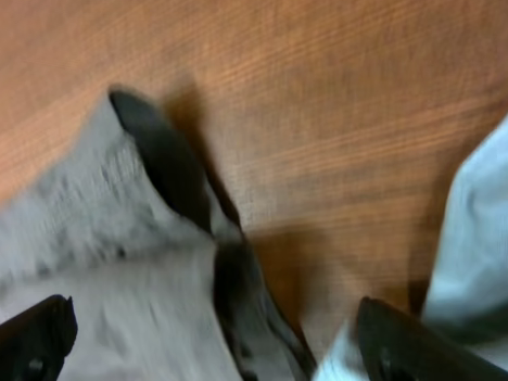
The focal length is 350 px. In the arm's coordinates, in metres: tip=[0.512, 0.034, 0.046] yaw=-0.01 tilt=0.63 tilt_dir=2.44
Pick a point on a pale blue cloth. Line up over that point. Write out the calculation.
Pale blue cloth: pixel (495, 306)
Going straight down, the gripper lands at: (282, 266)
Offset right in the image ≈ 0.068 m
Offset up in the image ≈ 0.000 m
Image right, in the arm's axes = (cos(yaw), sin(yaw)) = (cos(-0.01), sin(-0.01)) = (1.000, -0.010)
Image up, in the arm's axes = (-sin(yaw), cos(yaw)) = (0.010, 1.000)
Move = offset right × image right + offset up × image up = 0.068 × (1.000, -0.010) + 0.000 × (0.010, 1.000) = (0.068, -0.001) m
Target = tip + move = (0.512, 0.034) + (0.068, -0.001) = (0.580, 0.033) m
Length of the move = √(0.068² + (-0.001)²) = 0.068 m
Lined up already (within 0.02 m)? 0.068 ≥ 0.02, so no
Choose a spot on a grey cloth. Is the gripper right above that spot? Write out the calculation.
Grey cloth: pixel (116, 236)
Going straight down, the gripper lands at: (282, 266)
Offset right in the image ≈ -0.084 m
Offset up in the image ≈ 0.005 m
Image right, in the arm's axes = (cos(yaw), sin(yaw)) = (cos(-0.01), sin(-0.01)) = (1.000, -0.010)
Image up, in the arm's axes = (-sin(yaw), cos(yaw)) = (0.010, 1.000)
Move = offset right × image right + offset up × image up = -0.084 × (1.000, -0.010) + 0.005 × (0.010, 1.000) = (-0.084, 0.006) m
Target = tip + move = (0.512, 0.034) + (-0.084, 0.006) = (0.428, 0.040) m
Length of the move = √((-0.084)² + 0.006²) = 0.084 m
Lined up (within 0.02 m)? 0.084 ≥ 0.02, so no
